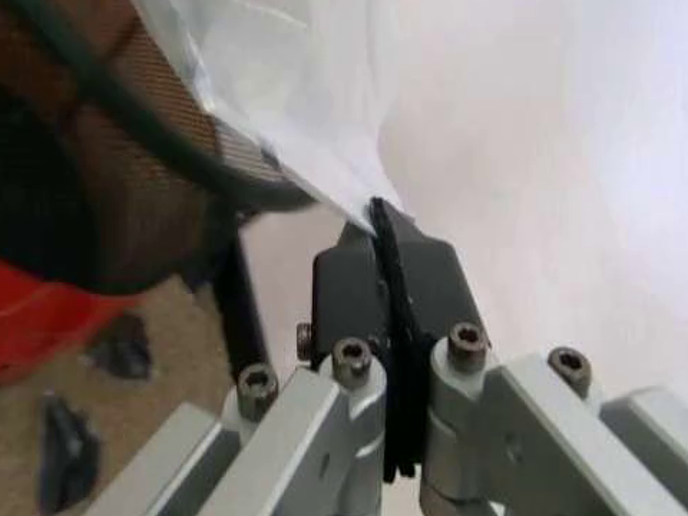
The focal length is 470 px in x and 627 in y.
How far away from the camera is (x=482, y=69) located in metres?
0.362

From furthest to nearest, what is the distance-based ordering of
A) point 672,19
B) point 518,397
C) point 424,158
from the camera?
point 424,158 > point 672,19 > point 518,397

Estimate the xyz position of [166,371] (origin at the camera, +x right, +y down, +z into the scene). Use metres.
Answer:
(-0.167, 0.080, 0.434)

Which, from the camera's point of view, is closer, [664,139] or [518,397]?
[518,397]

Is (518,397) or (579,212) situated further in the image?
(579,212)

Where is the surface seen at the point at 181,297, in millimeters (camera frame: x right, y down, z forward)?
(-167, 30, 471)

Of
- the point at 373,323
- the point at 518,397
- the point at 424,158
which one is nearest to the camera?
the point at 518,397

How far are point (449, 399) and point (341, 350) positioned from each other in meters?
0.022

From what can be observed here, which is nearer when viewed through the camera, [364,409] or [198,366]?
[364,409]

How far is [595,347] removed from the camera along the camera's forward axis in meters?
0.325

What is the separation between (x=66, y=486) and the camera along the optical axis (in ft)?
1.115

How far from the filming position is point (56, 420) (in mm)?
345

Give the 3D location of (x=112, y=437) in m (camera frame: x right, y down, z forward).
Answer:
(-0.190, 0.111, 0.378)

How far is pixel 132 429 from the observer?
39.4cm

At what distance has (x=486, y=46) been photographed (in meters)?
0.360

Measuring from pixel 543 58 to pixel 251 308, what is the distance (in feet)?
1.039

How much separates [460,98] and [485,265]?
0.332 ft

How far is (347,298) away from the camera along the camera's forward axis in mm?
108

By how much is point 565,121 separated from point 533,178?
0.036m

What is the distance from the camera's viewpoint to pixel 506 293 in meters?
0.353

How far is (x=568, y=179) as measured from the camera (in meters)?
0.333

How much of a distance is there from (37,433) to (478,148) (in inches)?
14.41

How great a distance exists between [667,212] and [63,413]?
440mm
